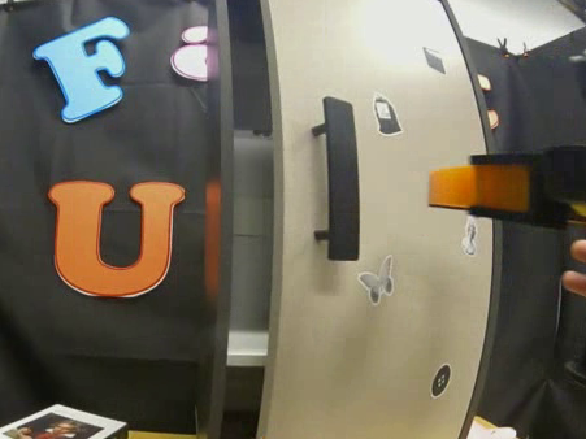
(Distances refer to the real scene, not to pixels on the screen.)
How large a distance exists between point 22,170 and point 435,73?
0.874 meters

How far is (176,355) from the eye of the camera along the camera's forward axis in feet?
2.682

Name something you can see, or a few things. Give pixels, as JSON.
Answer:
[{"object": "cabinet door", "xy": [380, 226]}]

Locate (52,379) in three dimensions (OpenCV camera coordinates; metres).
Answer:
(-0.521, 0.411, 0.749)

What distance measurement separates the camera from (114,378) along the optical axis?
2.564 feet

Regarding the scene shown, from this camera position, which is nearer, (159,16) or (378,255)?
(378,255)

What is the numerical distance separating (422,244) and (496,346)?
33.78 inches

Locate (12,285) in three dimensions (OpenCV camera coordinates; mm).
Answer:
(-612, 157, 752)

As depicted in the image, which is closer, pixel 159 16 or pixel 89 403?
pixel 89 403

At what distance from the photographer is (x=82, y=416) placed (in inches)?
22.53

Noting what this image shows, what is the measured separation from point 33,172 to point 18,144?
9.5 centimetres

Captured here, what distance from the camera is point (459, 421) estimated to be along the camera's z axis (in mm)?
470

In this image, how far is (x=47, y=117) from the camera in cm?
86.6

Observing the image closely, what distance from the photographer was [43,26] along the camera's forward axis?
0.919 metres

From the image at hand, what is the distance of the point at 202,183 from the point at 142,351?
445mm

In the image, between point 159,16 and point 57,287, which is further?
point 159,16

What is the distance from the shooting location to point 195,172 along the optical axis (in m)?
0.924

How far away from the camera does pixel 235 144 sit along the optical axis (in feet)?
1.536
